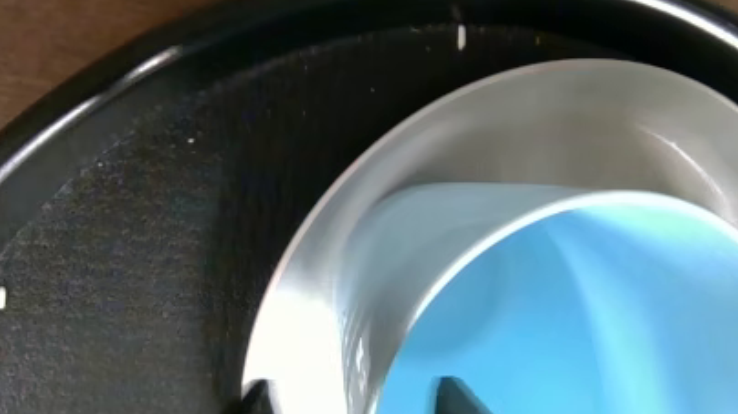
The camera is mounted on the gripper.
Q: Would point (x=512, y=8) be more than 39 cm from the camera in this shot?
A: No.
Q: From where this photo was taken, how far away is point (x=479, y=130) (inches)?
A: Approx. 6.5 in.
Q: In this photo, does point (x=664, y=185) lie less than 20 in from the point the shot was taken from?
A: Yes.
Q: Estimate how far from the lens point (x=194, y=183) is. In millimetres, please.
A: Approx. 158 mm.
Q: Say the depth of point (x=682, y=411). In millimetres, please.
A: Approx. 119 mm.
